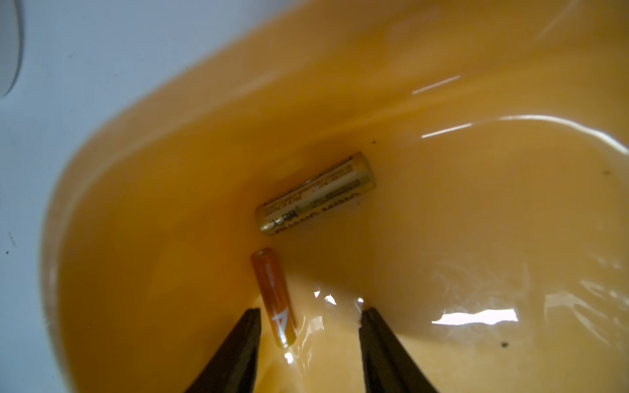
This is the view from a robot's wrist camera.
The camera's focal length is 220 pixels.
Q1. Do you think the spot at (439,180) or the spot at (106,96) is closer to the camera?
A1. spot at (439,180)

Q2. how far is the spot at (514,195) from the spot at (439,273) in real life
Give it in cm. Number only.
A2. 3.6

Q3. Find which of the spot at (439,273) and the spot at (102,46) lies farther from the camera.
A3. spot at (102,46)

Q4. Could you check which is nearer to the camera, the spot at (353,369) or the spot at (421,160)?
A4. spot at (421,160)

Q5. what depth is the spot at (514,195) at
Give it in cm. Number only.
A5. 7.3

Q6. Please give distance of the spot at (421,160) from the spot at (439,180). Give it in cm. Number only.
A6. 0.9

